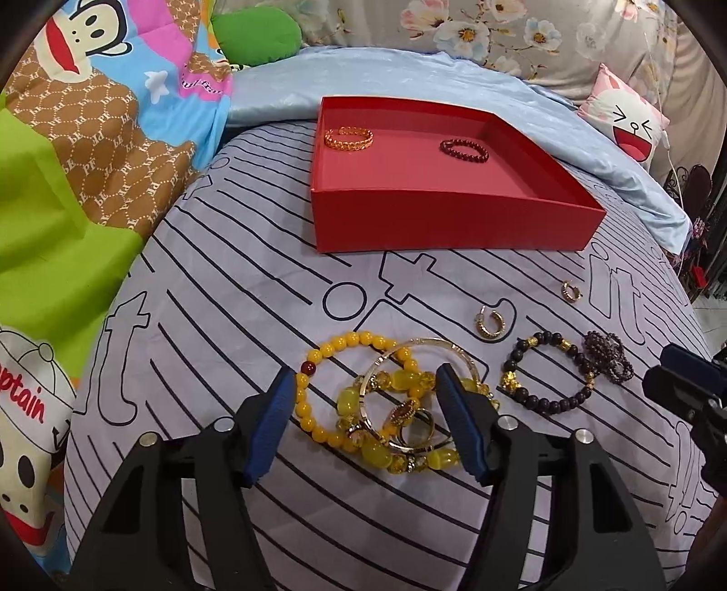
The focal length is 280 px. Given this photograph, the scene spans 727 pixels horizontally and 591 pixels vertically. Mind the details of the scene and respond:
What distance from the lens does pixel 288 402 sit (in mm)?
99

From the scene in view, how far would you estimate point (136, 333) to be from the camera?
5.37 inches

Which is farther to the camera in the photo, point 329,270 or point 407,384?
point 329,270

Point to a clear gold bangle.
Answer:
(427, 341)

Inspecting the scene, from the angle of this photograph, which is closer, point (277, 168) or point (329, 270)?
point (329, 270)

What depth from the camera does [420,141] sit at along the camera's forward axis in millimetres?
306

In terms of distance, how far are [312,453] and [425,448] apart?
53 mm

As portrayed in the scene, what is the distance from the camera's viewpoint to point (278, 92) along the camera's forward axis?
1.069 feet

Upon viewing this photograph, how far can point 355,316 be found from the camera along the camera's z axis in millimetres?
157

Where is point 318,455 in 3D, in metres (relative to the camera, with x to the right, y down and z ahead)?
(-0.021, 0.073, 0.112)

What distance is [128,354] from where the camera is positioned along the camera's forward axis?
127 mm

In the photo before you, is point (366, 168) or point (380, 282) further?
point (366, 168)

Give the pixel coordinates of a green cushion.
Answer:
(258, 32)

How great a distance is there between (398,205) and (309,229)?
0.07m

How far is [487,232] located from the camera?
0.18 meters

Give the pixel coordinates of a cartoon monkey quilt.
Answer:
(91, 136)

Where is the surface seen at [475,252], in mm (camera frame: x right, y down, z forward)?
(82, -32, 192)

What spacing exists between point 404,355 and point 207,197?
22.1 centimetres

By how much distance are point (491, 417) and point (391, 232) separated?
12.5 centimetres

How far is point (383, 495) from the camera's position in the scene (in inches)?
4.02
